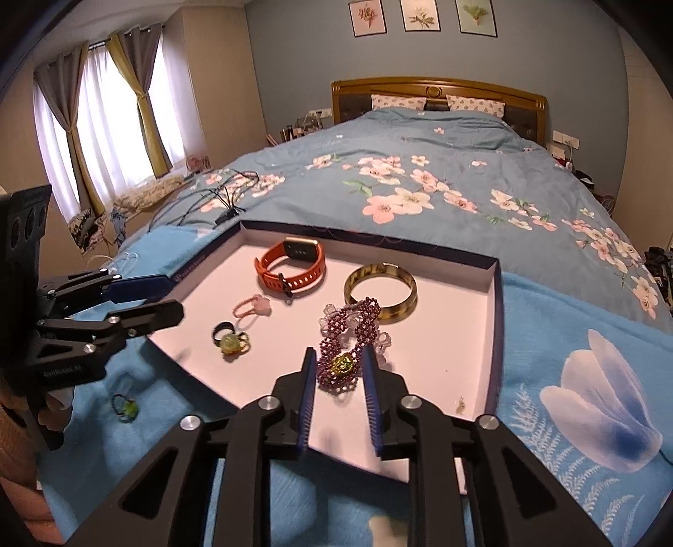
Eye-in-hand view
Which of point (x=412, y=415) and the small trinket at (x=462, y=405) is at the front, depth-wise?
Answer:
Point (x=412, y=415).
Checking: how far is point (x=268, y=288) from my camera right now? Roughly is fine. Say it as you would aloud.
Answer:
Twenty-four centimetres.
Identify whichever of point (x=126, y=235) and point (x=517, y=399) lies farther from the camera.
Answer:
Point (x=126, y=235).
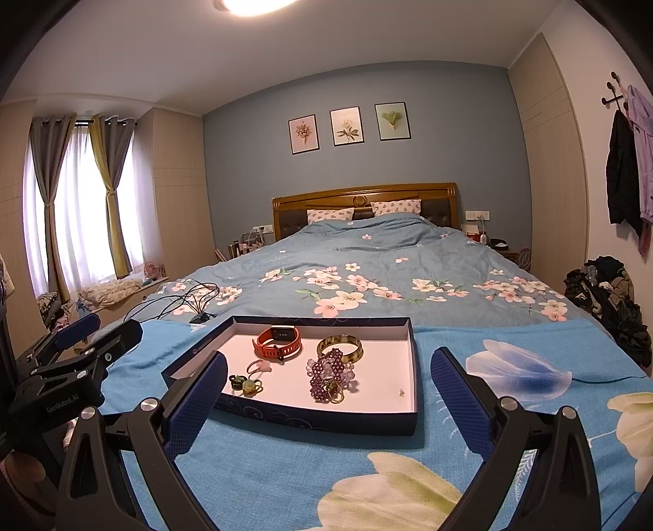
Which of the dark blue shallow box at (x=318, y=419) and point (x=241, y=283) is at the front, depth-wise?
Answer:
The dark blue shallow box at (x=318, y=419).
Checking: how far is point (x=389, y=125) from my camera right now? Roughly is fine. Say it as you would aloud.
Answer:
One hundred ninety-seven centimetres.
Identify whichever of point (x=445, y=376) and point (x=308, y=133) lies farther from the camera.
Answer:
Point (x=308, y=133).
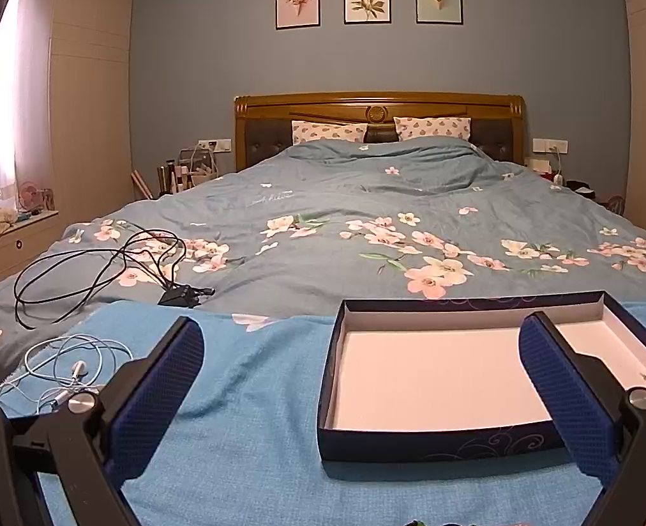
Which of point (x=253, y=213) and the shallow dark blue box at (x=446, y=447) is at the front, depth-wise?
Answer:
The shallow dark blue box at (x=446, y=447).
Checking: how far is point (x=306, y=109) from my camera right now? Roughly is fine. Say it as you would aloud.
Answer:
Two hundred twenty-four centimetres.
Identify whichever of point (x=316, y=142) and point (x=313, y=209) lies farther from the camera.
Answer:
Point (x=316, y=142).
